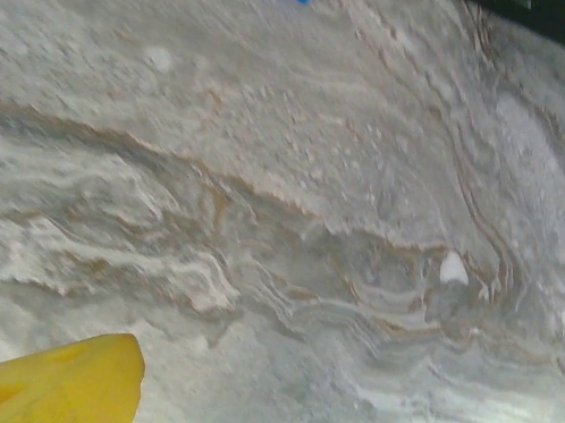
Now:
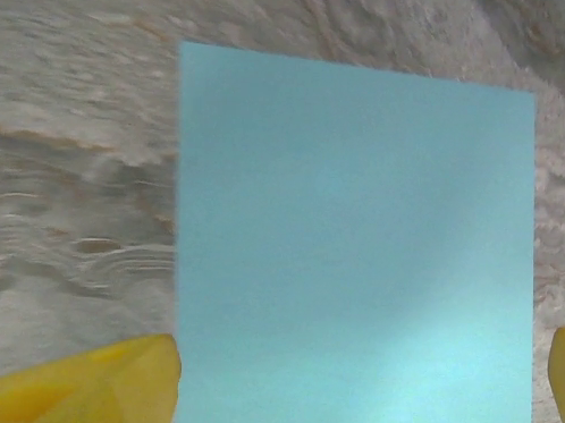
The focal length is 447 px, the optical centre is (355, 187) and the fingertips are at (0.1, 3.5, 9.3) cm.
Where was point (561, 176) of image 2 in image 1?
out of view
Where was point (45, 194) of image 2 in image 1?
[274, 246]
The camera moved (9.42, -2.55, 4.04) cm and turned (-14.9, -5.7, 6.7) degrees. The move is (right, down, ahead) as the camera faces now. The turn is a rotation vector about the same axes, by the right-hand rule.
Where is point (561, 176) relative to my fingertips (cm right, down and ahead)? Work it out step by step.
Match in image 1: out of view, so can't triangulate
Estimated depth: about 27.4 cm
Right of the camera = (x - centre x) * depth / focal length = (561 - 355) * 27.4 / 447 = 12.6 cm
Down from the camera = (y - centre y) * depth / focal length = (176 - 187) * 27.4 / 447 = -0.7 cm
From the fingertips = (right, down, depth) - fingertips = (12.6, -0.7, 27.4) - (0.1, 3.5, 9.3) = (12.5, -4.2, 18.1) cm
Between the fingers? no
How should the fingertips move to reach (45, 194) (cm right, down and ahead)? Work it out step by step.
Match in image 1: (274, 246)
Lens distortion: small
Corrected for the turn = (274, 246) rotated by (14.9, 5.7, -6.7) degrees = (320, 136)
Parallax in x = 320 - 45 = 275 px
Pixels from centre = 320 - 355 = -35 px
Depth = (focal length * move right - pixels from centre * move ahead) / parallax = (447 * 9.42 - (-35) * 4.04) / 275 = (4210.74 - (-141.4)) / 275 = 4352.14 / 275 = 15.8 cm
Right of the camera: about -11.1 cm
Down from the camera: about 0.2 cm
From the fingertips = (right, down, depth) - fingertips = (-11.1, 0.2, 15.8) - (0.1, 3.5, 9.3) = (-11.2, -3.3, 6.5) cm
Between the fingers? no
